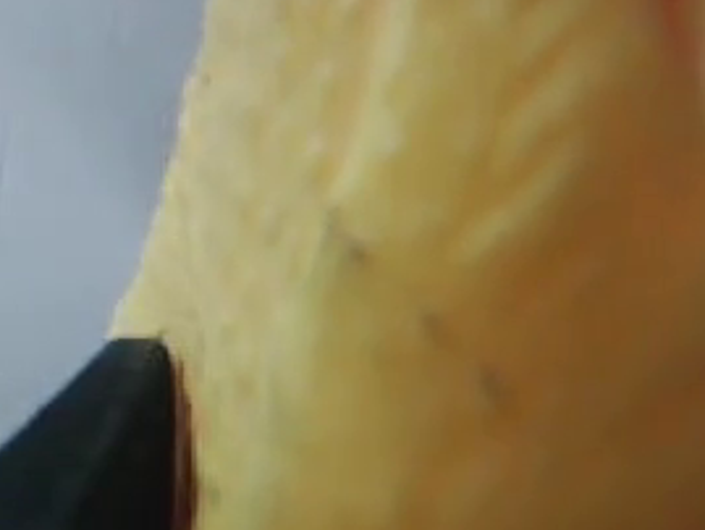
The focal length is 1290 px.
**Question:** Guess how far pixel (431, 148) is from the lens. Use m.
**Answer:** 0.072 metres.

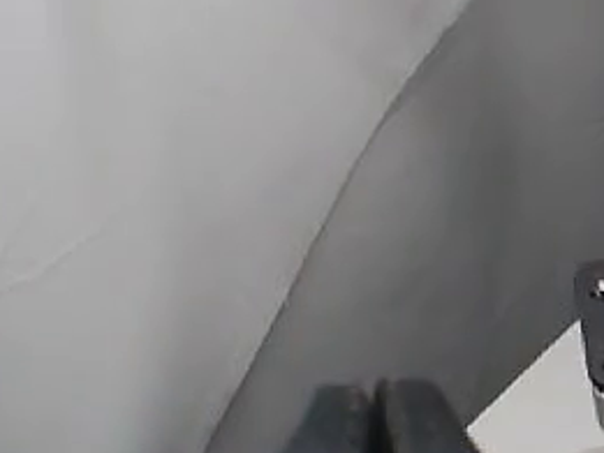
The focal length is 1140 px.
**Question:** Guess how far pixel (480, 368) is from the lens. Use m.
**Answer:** 1.112 metres.

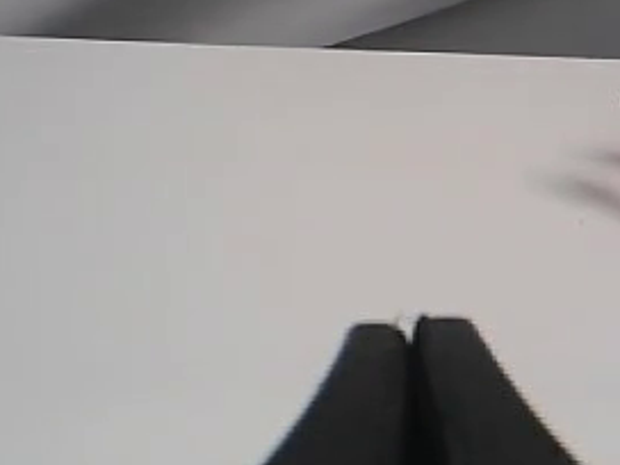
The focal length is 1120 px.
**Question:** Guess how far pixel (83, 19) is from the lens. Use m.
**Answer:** 0.921 metres.

